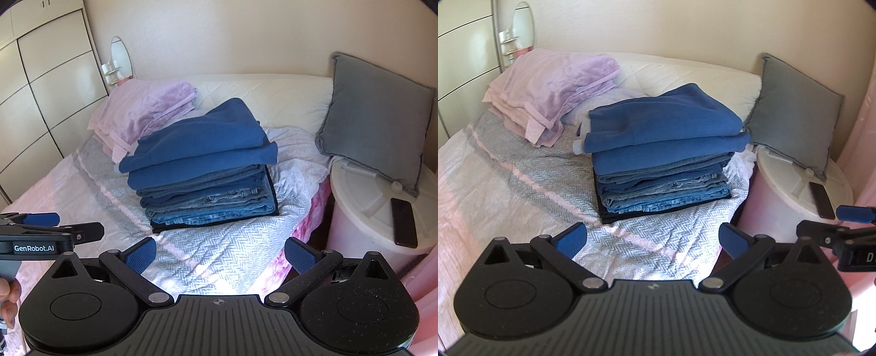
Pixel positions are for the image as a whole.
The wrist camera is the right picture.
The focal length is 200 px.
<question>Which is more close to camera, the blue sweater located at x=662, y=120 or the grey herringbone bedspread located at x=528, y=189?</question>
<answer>blue sweater</answer>
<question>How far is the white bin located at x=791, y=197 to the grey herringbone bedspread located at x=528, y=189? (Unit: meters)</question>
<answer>0.772</answer>
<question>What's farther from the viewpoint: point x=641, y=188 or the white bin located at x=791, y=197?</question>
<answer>white bin located at x=791, y=197</answer>
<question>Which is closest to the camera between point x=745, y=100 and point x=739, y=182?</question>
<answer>point x=739, y=182</answer>
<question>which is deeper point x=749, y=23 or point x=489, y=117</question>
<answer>point x=489, y=117</answer>
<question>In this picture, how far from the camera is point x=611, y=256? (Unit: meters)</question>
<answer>0.388</answer>
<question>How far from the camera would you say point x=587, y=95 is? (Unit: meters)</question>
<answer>0.680</answer>
